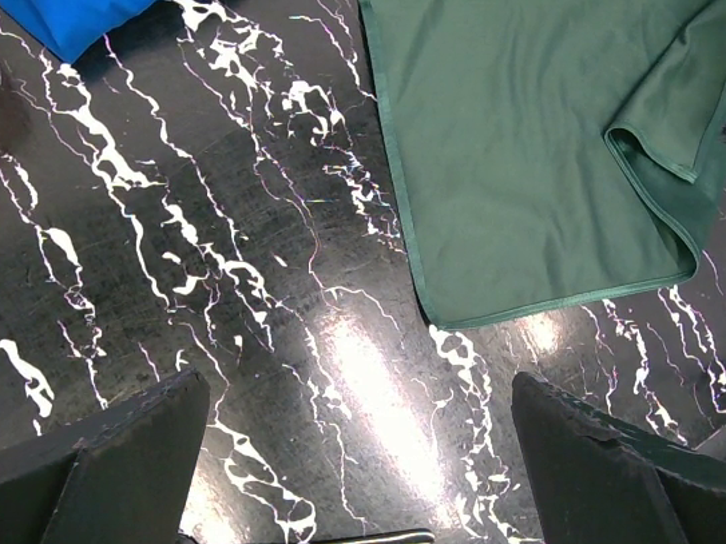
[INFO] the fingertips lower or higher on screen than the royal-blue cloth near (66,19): Lower.
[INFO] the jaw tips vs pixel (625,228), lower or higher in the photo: Lower.
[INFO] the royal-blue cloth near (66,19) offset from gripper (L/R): Left: 0.174 meters.
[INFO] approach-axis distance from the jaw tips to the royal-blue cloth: 0.238 meters.
